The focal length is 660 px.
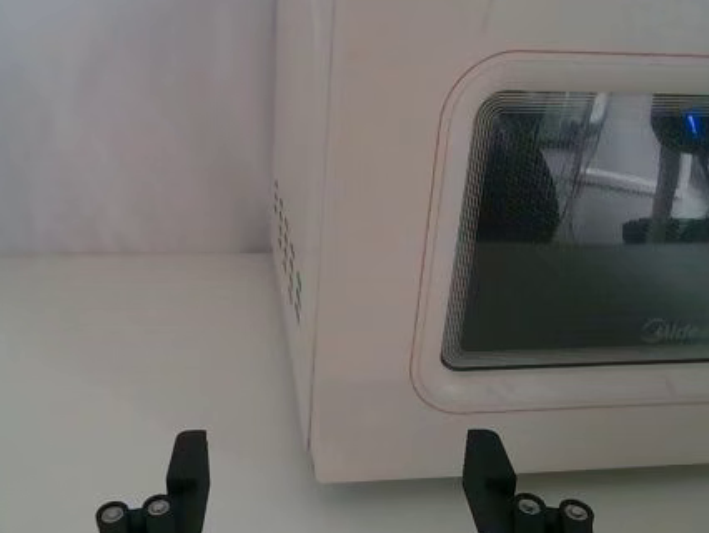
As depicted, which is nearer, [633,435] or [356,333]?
[356,333]

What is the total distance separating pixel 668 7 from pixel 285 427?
284 millimetres

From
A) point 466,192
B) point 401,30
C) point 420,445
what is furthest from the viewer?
point 420,445

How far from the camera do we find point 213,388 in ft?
1.348

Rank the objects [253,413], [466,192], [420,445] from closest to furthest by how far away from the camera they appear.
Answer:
[466,192]
[420,445]
[253,413]

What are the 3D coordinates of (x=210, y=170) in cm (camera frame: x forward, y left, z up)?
(54.1, 12.0, 8.0)

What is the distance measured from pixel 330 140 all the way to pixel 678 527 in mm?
254

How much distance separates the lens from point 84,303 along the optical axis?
1.571ft

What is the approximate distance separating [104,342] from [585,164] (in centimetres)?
32.4

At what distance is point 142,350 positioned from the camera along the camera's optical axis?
17.22 inches

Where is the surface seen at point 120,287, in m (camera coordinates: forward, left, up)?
(0.506, 0.183, -0.016)

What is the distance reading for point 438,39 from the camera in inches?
9.16

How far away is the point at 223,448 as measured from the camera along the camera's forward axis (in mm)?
368

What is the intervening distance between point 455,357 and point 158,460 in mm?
172

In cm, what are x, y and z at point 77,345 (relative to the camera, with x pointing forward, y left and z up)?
(43.2, 18.6, -5.3)

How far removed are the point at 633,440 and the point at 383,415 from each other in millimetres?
125

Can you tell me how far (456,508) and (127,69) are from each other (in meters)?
0.386

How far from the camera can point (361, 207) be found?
0.259m

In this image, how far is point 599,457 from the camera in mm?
333

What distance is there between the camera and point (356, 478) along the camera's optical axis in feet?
1.040

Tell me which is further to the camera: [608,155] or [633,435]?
[633,435]

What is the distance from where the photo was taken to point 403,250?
0.268 metres

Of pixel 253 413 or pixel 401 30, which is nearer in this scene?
pixel 401 30
